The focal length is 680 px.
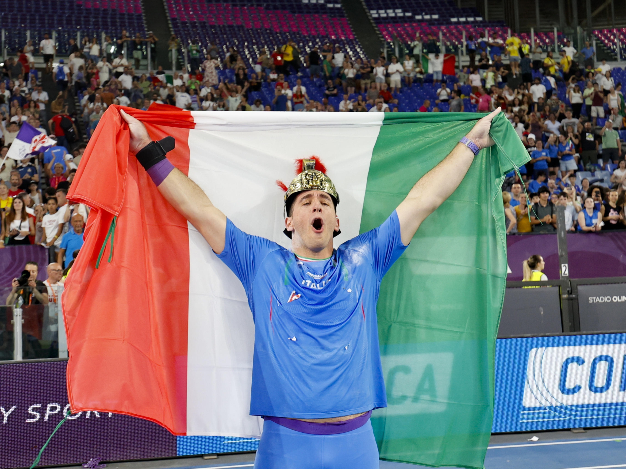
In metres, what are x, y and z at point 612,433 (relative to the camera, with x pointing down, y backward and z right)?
(2.05, -7.03, 3.07)

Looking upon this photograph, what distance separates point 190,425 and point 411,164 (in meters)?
2.06

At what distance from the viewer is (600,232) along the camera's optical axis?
10825 mm

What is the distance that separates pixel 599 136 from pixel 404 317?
46.8 ft

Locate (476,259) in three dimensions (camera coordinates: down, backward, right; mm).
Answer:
(157, -4191, 1006)

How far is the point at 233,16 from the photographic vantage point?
23392 mm

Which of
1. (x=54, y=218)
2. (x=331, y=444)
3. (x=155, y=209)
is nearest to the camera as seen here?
(x=331, y=444)

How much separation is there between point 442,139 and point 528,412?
3956 mm

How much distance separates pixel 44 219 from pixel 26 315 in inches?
137

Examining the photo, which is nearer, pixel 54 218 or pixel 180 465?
pixel 180 465

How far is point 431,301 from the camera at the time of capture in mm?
4142

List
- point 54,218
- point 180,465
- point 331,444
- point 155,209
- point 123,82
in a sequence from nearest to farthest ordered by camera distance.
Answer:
point 331,444 < point 155,209 < point 180,465 < point 54,218 < point 123,82

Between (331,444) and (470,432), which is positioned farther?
(470,432)

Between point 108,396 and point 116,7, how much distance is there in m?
21.6

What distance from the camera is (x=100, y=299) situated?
3632 mm

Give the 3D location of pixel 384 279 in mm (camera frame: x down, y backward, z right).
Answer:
(276, -4130, 434)

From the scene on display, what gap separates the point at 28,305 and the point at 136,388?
128 inches

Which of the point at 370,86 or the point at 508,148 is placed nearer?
the point at 508,148

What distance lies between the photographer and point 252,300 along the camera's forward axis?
3.57m

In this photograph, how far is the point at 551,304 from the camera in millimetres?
7285

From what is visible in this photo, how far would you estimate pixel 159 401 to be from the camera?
3710 millimetres

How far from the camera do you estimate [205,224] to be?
12.1ft

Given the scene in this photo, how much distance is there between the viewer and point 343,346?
130 inches
